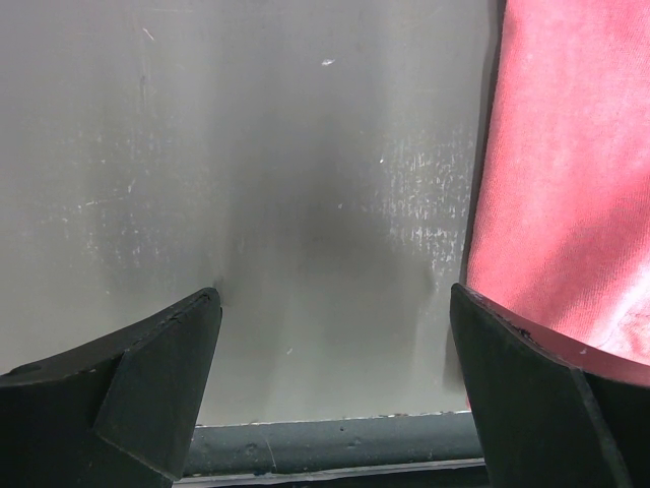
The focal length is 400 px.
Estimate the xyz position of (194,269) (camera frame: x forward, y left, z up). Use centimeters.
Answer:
(15.0, 5.1, -1.0)

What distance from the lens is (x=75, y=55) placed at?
0.430 feet

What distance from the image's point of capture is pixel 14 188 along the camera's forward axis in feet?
0.450

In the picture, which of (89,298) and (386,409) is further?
(386,409)

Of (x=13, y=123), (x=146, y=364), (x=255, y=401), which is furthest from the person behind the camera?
(x=255, y=401)

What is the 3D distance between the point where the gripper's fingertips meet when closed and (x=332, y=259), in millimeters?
15

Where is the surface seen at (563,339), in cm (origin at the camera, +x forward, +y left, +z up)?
(9.2, -5.5, -2.2)

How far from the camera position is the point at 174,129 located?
0.139 m

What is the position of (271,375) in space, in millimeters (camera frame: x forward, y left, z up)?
(162, 24, -54)

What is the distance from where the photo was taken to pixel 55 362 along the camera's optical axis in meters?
0.080

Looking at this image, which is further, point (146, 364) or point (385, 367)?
point (385, 367)

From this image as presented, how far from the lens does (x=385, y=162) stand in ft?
0.492

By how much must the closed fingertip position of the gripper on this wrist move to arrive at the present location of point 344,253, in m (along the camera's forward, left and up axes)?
(0.006, -0.005, 0.016)

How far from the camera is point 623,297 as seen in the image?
0.488ft

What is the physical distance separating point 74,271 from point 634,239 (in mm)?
208

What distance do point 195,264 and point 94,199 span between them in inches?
1.65

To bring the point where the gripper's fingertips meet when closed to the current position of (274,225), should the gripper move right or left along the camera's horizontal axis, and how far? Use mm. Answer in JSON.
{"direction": "left", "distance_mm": 22}

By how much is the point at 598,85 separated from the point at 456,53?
0.178 ft

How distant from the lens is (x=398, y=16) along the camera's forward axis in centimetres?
14.0

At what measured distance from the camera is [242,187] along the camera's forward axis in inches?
5.74

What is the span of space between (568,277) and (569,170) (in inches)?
1.61

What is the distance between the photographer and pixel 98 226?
143 mm

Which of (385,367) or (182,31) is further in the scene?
(385,367)

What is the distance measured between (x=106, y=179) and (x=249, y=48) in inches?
2.70

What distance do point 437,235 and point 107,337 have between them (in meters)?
0.118

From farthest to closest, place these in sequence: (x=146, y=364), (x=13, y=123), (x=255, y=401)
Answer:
(x=255, y=401), (x=13, y=123), (x=146, y=364)

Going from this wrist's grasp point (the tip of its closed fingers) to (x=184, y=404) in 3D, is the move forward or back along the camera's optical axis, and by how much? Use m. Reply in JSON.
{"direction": "back", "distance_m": 0.034}
